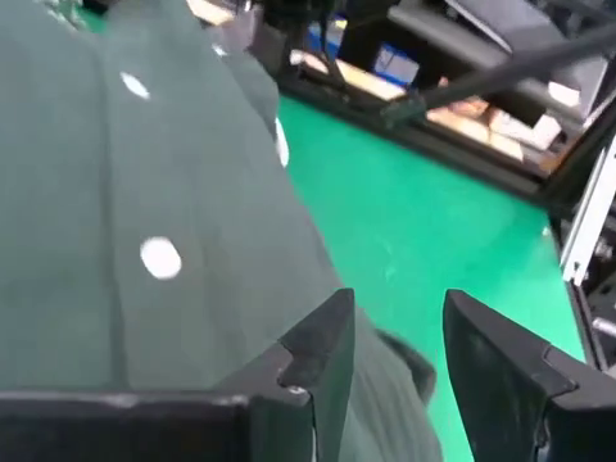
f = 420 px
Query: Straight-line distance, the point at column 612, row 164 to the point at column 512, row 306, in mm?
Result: About 194 mm
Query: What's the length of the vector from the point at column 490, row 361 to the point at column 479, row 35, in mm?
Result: About 746 mm
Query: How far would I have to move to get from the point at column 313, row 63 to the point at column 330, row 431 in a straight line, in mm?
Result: About 486 mm
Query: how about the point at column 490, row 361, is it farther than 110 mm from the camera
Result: No
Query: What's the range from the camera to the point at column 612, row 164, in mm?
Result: About 383 mm
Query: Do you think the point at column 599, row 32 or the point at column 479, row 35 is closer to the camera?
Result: The point at column 599, row 32
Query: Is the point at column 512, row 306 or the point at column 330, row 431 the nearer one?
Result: The point at column 330, row 431
